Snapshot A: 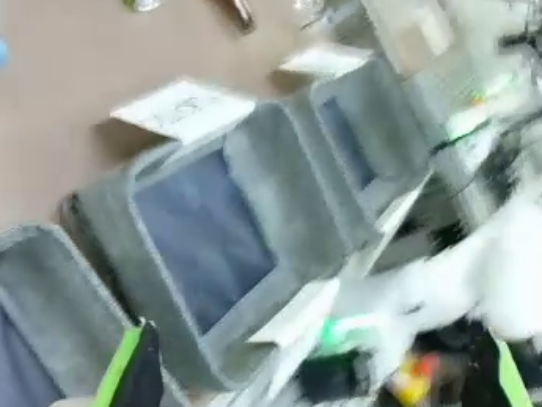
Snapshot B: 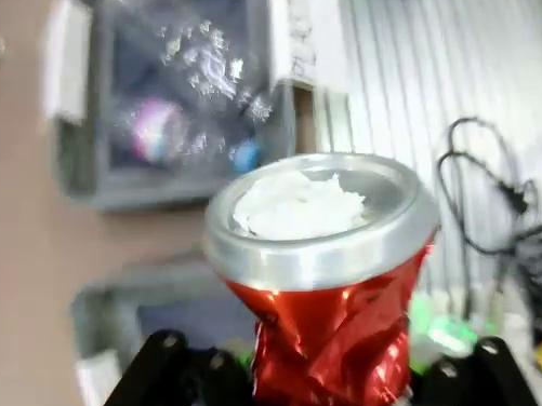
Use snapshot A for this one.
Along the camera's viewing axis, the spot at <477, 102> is 1.973 metres out.
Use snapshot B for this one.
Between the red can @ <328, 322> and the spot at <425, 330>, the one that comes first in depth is the red can @ <328, 322>.
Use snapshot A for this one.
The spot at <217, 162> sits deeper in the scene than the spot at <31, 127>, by 0.157 metres.
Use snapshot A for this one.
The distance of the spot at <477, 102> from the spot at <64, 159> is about 1.767 metres.
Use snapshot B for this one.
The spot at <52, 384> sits 0.403 metres from the camera.
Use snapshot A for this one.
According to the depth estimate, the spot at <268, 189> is 0.695 metres from the camera.
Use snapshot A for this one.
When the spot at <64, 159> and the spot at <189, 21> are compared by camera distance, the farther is the spot at <189, 21>.
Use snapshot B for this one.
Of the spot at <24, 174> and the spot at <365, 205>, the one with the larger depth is the spot at <24, 174>.
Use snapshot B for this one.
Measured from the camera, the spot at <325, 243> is 0.084 metres away.
